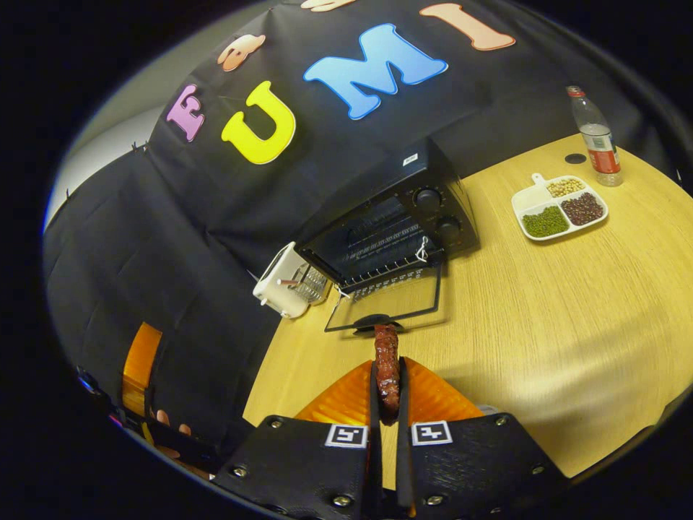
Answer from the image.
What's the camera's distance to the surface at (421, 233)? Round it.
44 cm.
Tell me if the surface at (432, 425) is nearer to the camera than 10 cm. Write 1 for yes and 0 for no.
1
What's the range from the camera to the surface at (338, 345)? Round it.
44 cm.
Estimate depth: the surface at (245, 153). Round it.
72 cm.
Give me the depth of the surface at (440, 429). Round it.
5 cm.
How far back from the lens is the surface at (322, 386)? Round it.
39 cm.
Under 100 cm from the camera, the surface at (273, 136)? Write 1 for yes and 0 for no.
1
